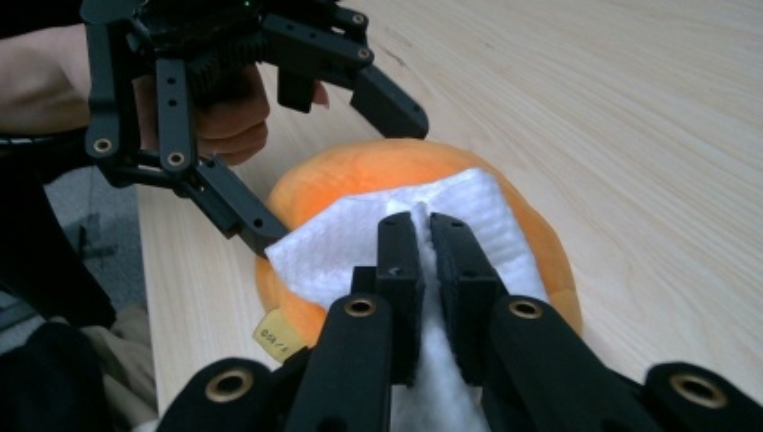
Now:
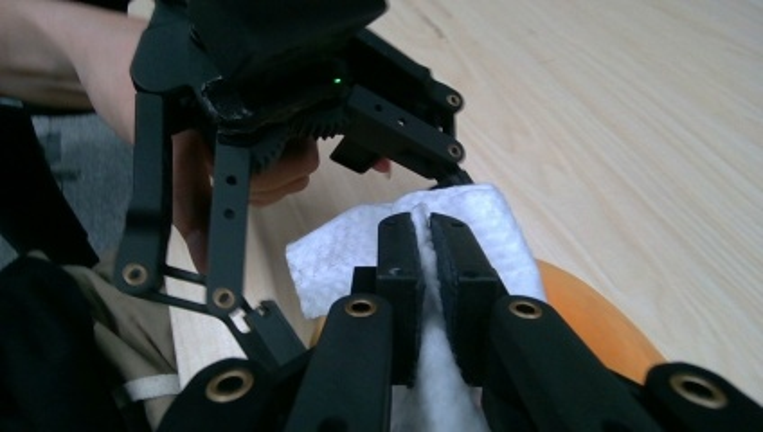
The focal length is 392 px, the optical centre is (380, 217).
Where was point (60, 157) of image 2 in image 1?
[99, 235]
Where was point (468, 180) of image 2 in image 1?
moved
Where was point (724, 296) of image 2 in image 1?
[699, 266]
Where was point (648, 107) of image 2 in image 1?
[607, 94]
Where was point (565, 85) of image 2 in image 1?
[523, 88]
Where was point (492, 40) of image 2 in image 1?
[450, 60]
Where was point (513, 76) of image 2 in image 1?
[472, 88]
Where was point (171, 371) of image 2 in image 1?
hidden
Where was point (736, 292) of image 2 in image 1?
[712, 260]
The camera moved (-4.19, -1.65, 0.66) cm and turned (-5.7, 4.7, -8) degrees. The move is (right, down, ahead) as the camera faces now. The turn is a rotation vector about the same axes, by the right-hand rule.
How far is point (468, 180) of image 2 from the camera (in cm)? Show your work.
In image 1: it moved, so can't triangulate
Depth ≈ 15.4 cm
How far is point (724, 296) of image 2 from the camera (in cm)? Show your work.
In image 1: (699, 266)
Lens distortion: small
Without the rotation = (699, 266) rotated by (5.7, -4.7, 8) degrees = (639, 264)
Shift in x = 639 - 724 = -85 px
Pixels from centre = 639 - 380 = 259 px
Depth = (focal length * move right - pixels from centre * move ahead) / shift = (392 * (-4.19) - 259 * 0.66) / (-85) = (-1642.48 - 170.94) / (-85) = -1813.42 / (-85) = 21.3 cm
